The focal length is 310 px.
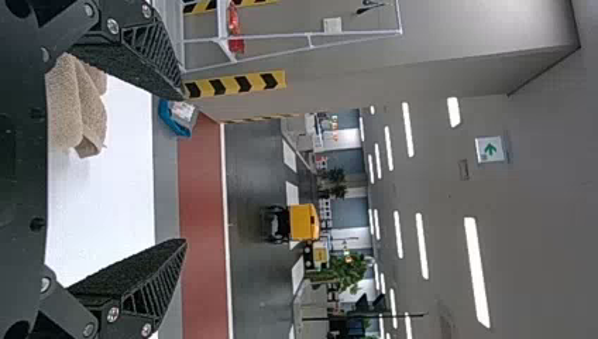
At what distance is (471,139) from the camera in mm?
3550

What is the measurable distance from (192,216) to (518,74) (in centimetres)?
268.6

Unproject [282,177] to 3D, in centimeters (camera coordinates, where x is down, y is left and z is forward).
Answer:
(19.1, 44.0, 647.6)

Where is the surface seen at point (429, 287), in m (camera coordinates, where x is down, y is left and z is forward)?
(2.288, -2.416, 5.847)

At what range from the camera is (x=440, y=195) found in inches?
189.60

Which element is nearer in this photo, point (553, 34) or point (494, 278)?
point (553, 34)

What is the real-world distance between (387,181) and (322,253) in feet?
9.927

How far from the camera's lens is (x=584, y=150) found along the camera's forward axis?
195.7cm

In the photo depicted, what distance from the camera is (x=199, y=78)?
219.6 cm

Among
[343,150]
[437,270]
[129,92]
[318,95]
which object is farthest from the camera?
[343,150]

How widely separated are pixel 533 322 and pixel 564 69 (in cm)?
212.4

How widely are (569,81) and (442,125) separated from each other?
2490mm

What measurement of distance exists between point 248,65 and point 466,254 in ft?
11.941

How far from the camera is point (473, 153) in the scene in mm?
3555

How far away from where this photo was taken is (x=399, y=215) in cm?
813.8

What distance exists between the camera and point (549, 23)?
1.954m

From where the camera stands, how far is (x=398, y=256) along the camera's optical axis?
8.643m

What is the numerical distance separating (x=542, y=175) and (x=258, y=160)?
336.4 centimetres

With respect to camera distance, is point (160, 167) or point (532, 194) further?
point (532, 194)

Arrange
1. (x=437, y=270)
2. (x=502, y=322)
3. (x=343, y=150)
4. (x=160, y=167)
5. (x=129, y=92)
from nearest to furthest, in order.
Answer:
(x=129, y=92) < (x=160, y=167) < (x=502, y=322) < (x=437, y=270) < (x=343, y=150)

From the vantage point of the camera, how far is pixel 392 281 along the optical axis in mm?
9846

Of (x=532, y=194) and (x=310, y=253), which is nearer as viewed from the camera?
(x=532, y=194)

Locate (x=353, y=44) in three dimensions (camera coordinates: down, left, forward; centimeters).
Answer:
(-84.9, -34.1, 209.8)
